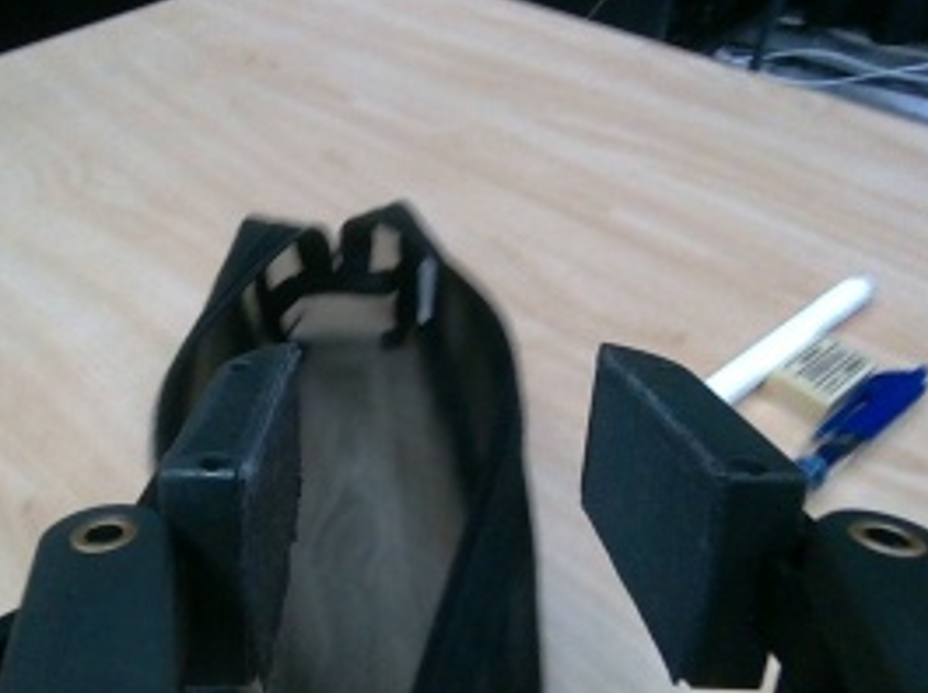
Please say whether the small pale eraser is narrow enough for gripper fingers that open to 1 centimetre. No
what move in the camera's directions, left/right, up/down and forward/back, gets the small pale eraser @ (821, 376) to where the white pen @ (775, 348) is? [cm] Left 0.9 centimetres, up 1.0 centimetres, forward 1.4 centimetres
